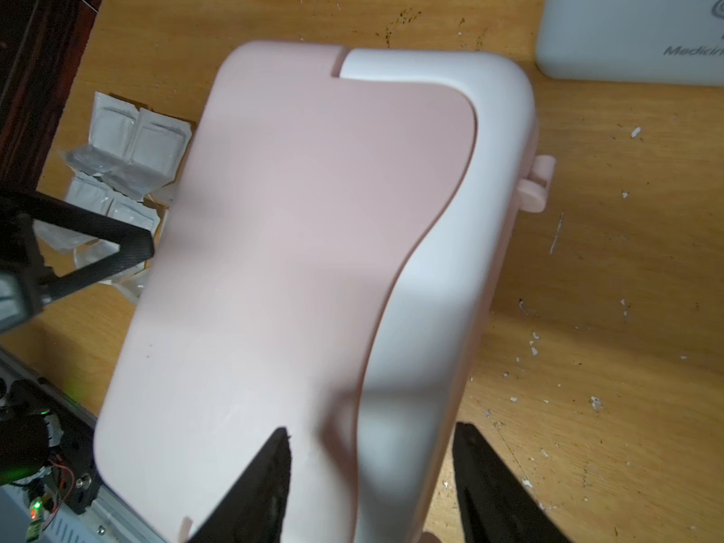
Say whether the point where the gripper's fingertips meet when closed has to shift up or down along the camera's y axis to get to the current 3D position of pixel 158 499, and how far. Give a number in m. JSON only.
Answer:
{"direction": "down", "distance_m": 0.036}

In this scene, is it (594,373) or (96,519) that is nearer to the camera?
(594,373)

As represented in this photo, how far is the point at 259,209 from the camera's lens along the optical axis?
0.127 m

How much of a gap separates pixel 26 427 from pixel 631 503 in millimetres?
570

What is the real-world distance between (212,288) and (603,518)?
27.0 centimetres

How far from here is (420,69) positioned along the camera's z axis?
4.36 inches

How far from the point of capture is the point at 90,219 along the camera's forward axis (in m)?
0.163

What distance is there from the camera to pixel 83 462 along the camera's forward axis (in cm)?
34.2

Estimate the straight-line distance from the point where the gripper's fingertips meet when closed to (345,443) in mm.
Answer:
9

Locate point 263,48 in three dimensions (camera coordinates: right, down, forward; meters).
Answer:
(-0.046, -0.097, 0.142)

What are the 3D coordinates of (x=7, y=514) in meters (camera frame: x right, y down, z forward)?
(-0.441, 0.281, 0.387)

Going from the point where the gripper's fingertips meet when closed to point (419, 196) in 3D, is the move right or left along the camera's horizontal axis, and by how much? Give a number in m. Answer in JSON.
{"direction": "right", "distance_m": 0.018}

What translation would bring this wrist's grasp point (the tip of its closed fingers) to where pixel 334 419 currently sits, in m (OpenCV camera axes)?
(-0.011, -0.004, 0.007)

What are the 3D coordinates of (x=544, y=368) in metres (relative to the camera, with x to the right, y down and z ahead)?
(0.132, 0.065, 0.217)

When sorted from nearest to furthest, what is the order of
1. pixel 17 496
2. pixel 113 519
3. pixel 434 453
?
1. pixel 434 453
2. pixel 113 519
3. pixel 17 496

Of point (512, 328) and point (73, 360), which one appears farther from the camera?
point (73, 360)

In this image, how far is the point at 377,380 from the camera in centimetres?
9.9

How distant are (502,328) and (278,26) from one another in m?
0.387

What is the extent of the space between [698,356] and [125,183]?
56.4 centimetres

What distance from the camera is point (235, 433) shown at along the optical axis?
11.5 cm

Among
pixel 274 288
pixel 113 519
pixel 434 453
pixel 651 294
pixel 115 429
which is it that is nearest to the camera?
pixel 434 453

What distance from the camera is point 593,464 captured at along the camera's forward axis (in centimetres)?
20.0

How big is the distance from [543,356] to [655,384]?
0.065 metres

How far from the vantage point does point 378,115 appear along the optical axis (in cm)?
11.4

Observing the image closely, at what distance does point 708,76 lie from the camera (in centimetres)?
19.7

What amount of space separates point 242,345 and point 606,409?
23.4 centimetres
